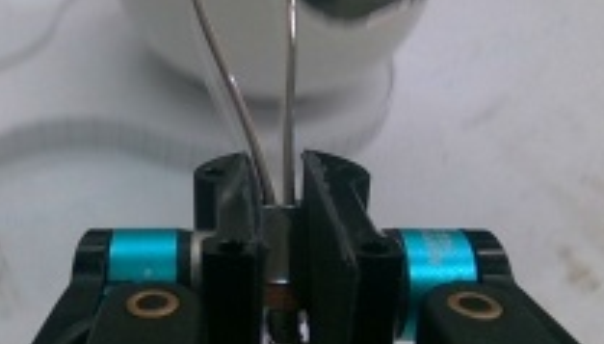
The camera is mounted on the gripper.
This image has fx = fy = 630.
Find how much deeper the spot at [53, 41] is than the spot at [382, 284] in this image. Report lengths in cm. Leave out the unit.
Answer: 19.6
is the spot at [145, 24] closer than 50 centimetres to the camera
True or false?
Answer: true
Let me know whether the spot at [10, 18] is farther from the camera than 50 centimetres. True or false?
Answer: false
